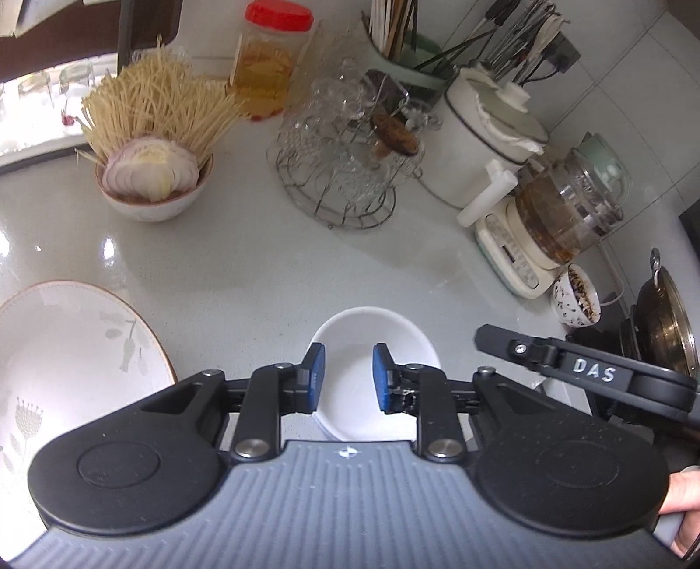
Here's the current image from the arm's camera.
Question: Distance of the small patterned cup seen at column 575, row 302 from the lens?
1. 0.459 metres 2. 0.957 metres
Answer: 1

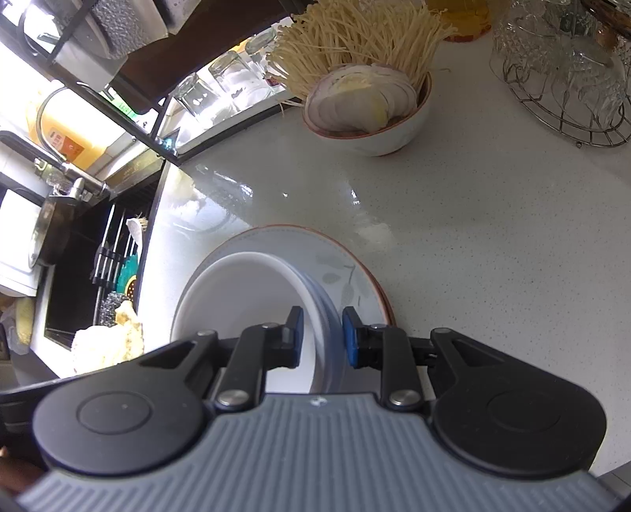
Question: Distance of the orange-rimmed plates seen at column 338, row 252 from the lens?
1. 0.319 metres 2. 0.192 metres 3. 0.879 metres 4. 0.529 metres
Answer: 2

